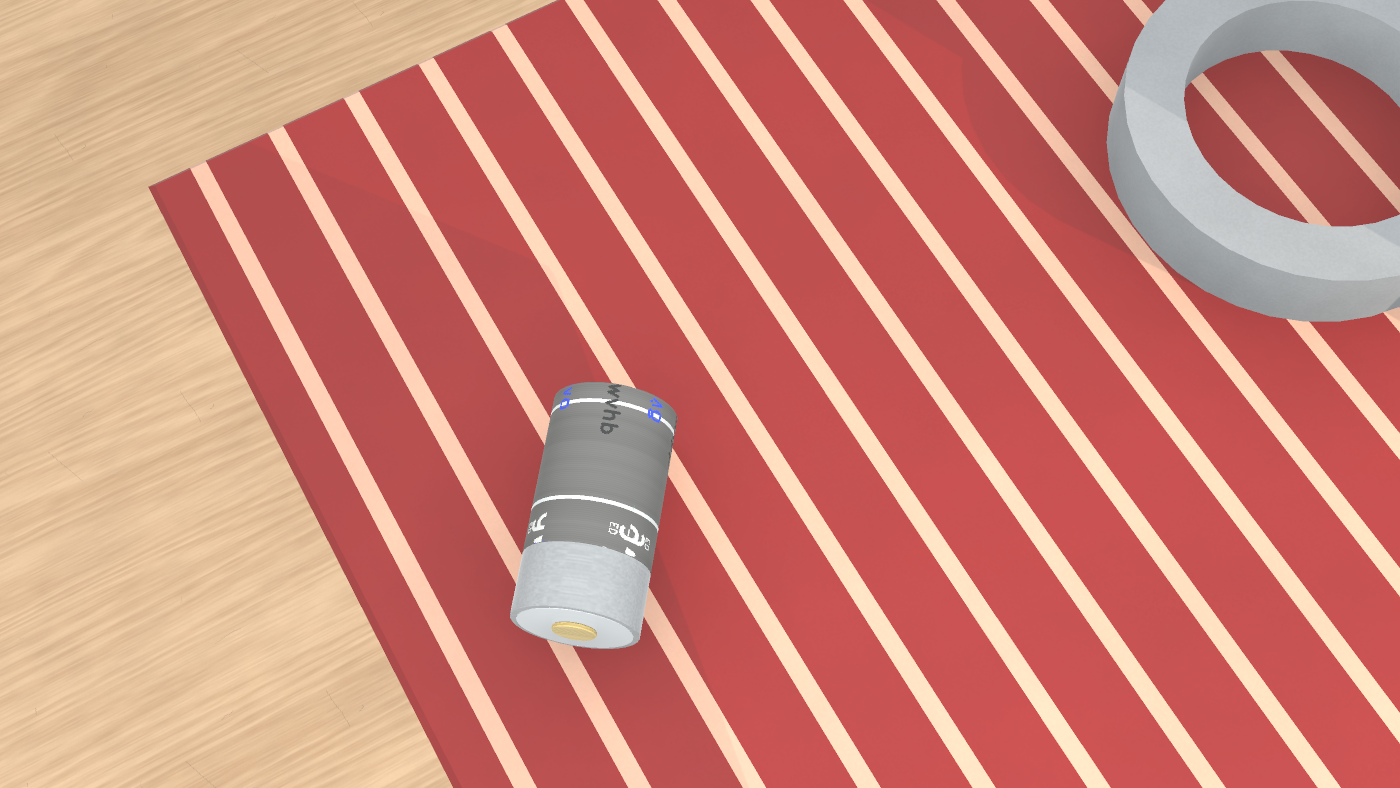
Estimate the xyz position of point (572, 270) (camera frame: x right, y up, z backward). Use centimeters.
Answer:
(-3.6, 3.5, -49.4)

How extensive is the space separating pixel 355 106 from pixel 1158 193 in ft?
0.77

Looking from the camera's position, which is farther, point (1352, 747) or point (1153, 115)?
point (1153, 115)

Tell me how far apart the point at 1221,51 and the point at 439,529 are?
270mm

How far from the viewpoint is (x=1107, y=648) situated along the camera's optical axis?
1.464ft

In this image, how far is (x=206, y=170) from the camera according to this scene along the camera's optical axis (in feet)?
1.67

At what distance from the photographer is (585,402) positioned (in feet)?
1.45

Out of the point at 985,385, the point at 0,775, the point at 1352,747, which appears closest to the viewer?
the point at 1352,747

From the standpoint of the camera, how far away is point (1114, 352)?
48.2cm

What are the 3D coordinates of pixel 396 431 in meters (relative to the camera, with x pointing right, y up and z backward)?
(-0.083, -0.010, -0.474)

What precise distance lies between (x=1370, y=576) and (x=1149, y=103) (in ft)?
0.47

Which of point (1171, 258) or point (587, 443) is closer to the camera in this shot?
point (587, 443)

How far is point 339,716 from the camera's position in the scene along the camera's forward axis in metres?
1.16

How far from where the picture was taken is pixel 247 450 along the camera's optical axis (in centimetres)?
123.8

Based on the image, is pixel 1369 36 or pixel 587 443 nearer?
pixel 587 443

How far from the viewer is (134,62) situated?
1381 millimetres

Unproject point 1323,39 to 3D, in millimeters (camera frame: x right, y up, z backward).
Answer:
(186, 106, -517)

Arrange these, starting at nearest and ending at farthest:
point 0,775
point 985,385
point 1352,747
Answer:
point 1352,747 < point 985,385 < point 0,775

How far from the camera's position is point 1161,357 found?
1.579 feet

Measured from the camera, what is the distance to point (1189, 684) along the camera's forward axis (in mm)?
442

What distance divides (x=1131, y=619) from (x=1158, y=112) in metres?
0.14

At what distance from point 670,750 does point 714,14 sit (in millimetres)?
228

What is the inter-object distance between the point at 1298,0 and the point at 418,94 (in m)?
0.26
